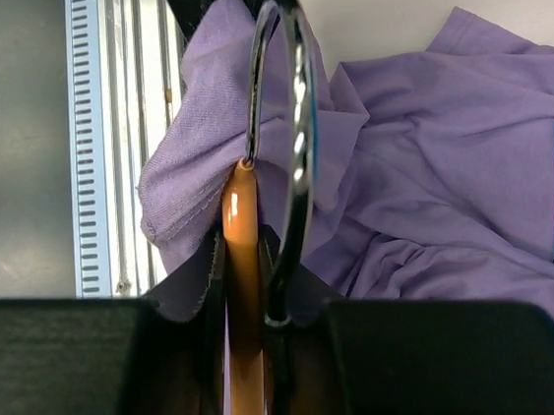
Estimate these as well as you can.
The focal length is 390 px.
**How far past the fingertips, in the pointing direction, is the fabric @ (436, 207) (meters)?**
0.108 meters.

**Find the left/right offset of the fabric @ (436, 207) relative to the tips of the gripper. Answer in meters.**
Close to 0.158 meters to the right.

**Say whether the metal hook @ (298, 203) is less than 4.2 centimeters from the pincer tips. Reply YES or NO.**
NO

